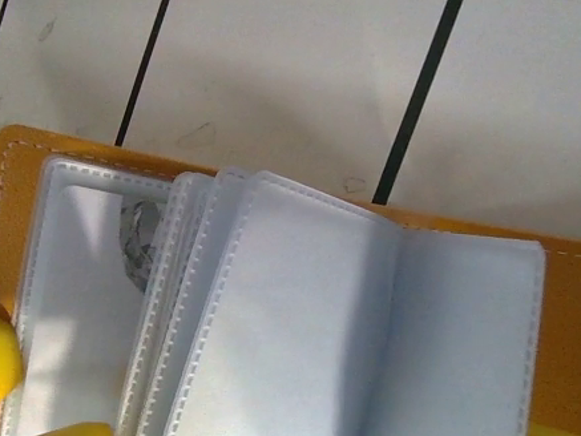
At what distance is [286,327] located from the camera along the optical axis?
8.1cm

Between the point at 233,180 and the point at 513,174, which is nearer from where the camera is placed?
the point at 233,180

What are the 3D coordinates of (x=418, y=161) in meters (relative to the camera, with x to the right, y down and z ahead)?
(0.031, -0.014, 0.131)

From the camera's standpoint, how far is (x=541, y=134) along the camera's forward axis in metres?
0.118

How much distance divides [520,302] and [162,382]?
54 millimetres

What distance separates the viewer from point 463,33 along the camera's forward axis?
0.426ft

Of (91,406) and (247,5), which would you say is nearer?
(91,406)

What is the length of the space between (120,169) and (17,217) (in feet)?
0.074

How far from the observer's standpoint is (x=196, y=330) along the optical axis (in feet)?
0.256

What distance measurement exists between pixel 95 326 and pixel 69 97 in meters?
0.127

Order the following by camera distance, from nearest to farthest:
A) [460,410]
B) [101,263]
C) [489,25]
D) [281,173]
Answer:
[460,410], [101,263], [489,25], [281,173]

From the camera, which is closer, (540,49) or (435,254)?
(435,254)

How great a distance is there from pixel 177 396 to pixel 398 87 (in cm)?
9.6

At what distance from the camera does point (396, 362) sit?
8.5cm

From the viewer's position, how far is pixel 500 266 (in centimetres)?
7.8

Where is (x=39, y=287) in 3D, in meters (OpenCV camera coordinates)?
(-0.051, 0.014, 0.103)

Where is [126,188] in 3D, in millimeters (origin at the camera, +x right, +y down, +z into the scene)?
(-32, -6, 103)

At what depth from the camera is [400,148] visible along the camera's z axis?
13.3cm

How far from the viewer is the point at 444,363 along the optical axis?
0.257 ft

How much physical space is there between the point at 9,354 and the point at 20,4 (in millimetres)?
183

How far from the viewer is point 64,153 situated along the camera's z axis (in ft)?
0.336

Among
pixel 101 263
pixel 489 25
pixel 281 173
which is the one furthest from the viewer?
pixel 281 173

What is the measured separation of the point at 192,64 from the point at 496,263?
0.127 meters
